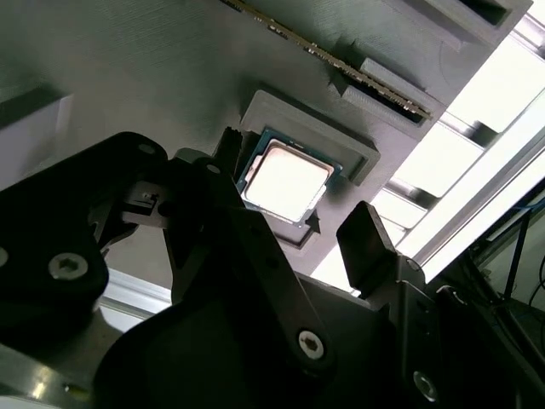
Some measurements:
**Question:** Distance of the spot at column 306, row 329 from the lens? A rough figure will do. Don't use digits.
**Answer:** sixty-eight millimetres

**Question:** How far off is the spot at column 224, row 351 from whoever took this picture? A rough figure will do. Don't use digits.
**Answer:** sixty-five millimetres

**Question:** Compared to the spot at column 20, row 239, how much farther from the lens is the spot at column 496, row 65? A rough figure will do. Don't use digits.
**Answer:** seventy-four millimetres

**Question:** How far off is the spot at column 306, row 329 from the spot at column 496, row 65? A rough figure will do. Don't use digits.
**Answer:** one hundred thirty-eight millimetres

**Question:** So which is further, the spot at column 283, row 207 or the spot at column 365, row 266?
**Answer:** the spot at column 283, row 207

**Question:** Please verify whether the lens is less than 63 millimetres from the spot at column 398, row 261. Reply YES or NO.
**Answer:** NO

